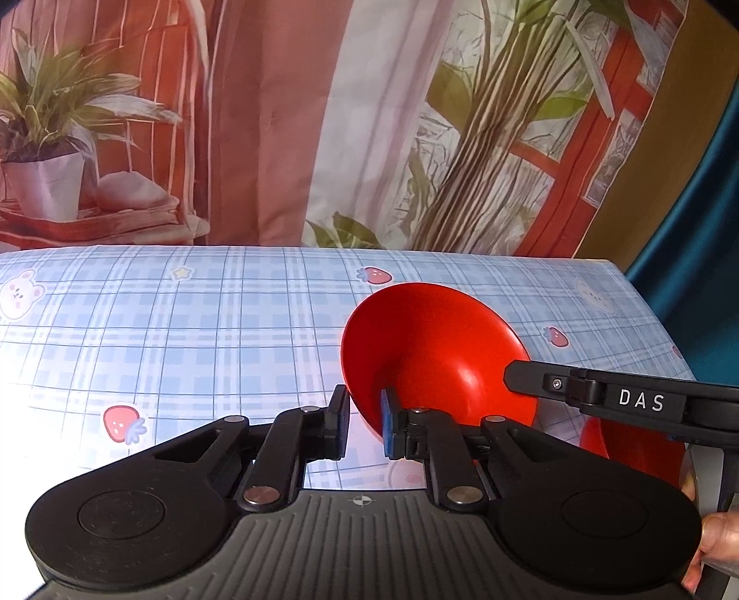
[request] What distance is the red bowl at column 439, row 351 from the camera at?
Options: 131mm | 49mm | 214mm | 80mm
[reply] 214mm
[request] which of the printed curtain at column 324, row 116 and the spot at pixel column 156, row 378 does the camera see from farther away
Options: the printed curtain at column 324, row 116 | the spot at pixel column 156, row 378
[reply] the printed curtain at column 324, row 116
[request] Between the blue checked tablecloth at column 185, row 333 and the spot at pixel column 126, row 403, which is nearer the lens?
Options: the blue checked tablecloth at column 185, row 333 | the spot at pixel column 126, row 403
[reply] the spot at pixel column 126, row 403
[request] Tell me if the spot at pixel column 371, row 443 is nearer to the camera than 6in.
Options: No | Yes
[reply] No
